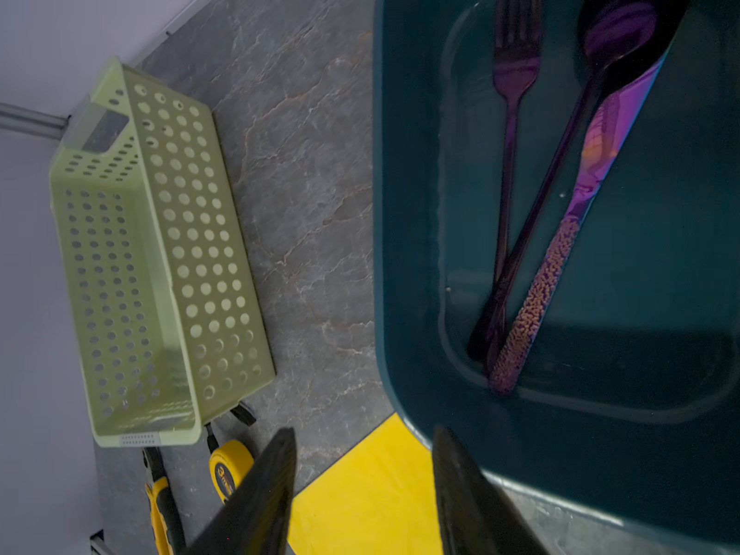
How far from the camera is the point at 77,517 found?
22.56 inches

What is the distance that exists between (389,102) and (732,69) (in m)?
0.147

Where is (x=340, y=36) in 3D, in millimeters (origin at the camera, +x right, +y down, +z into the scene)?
(-23, -173, 232)

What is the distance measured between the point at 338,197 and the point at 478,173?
10.8cm

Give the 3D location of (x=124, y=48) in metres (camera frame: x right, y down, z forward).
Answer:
(-0.332, -0.289, 0.403)

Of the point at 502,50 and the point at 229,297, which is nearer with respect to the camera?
the point at 502,50

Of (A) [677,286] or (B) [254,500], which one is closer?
(B) [254,500]

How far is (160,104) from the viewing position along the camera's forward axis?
10.23 inches

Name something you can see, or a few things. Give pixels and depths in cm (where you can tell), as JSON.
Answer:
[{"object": "slim dark fork", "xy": [509, 144], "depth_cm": 17.5}, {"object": "deep teal plastic tub", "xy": [404, 240]}]

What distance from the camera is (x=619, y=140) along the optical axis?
15.2 cm

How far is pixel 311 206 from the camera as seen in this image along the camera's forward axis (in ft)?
0.853

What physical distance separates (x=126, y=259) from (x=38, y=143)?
1.279ft

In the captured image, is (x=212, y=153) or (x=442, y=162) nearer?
(x=442, y=162)

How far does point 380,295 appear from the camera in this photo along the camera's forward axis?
155 mm

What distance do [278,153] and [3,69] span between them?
49.1cm

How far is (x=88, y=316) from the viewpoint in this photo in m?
0.344

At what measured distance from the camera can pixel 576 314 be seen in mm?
170

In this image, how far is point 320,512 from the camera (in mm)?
281
